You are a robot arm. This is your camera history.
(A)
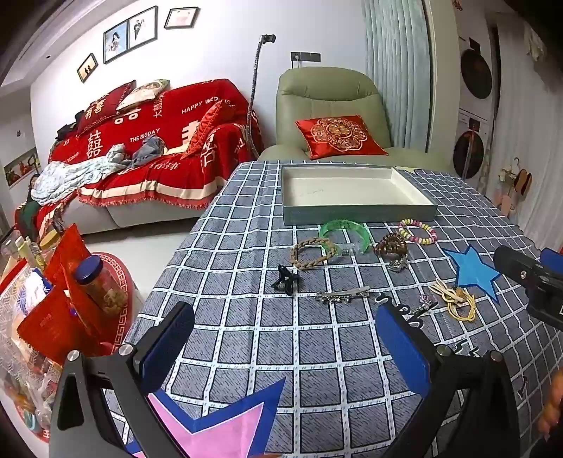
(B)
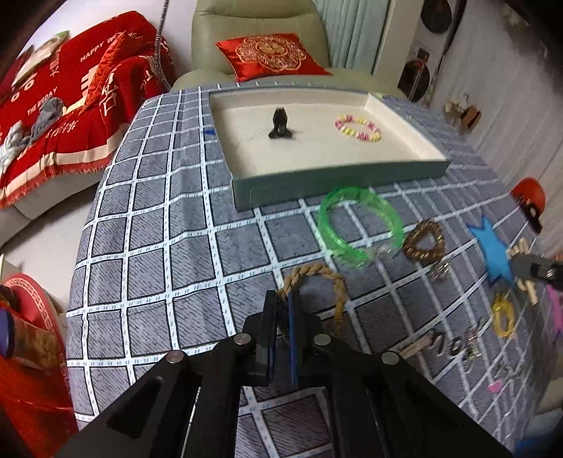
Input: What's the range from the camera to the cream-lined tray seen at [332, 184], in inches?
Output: Approximately 7.0 in.
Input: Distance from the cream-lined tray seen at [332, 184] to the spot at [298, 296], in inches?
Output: 4.3 in or so.
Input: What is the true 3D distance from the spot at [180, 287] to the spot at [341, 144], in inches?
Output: Straight line: 9.0 in.
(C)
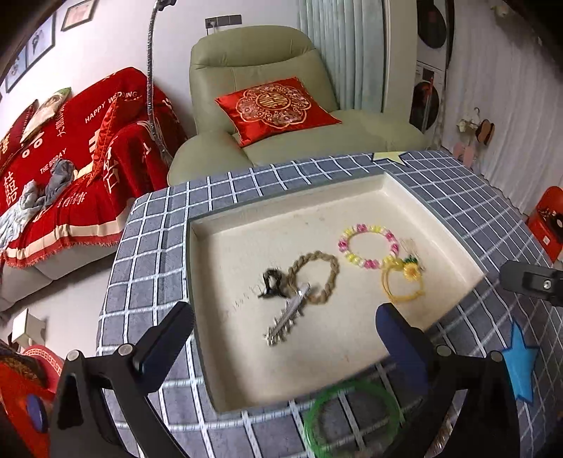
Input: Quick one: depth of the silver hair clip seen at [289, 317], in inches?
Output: Depth: 7.1 in.
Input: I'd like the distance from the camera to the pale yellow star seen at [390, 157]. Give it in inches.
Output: 15.7 in, roughly.
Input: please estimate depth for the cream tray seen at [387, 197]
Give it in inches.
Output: It's 11.8 in away.
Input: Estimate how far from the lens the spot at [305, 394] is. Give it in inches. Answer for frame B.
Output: About 4.1 in.
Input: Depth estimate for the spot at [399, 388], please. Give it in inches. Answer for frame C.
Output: I'd estimate 5.2 in.
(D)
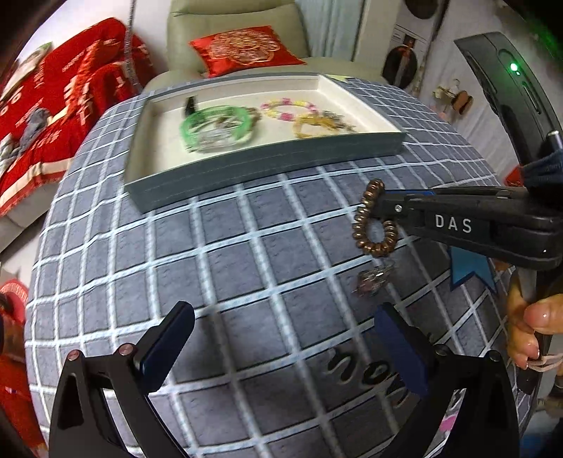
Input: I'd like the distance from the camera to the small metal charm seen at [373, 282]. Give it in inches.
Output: I'd say 5.5 in.
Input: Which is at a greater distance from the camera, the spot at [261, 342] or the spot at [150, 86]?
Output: The spot at [150, 86].
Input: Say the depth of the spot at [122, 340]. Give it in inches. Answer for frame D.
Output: Looks like 4.0 in.
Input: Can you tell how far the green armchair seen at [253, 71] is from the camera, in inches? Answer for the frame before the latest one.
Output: 33.5 in from the camera.
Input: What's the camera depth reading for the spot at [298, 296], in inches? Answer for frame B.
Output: Its depth is about 4.4 in.
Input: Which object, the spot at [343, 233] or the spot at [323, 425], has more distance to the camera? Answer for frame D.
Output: The spot at [343, 233] is further away.
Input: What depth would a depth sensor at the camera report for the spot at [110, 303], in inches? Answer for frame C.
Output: Close to 7.6 in.
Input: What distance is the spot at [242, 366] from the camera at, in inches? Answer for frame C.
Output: 6.2 in, roughly.
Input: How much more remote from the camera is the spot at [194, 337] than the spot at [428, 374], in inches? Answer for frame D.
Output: Around 2.3 in, I think.
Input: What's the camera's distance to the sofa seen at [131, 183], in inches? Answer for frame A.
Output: Close to 39.5 in.
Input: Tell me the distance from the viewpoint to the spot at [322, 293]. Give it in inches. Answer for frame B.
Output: Around 5.4 in.
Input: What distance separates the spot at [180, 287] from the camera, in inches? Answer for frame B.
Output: Approximately 5.2 in.
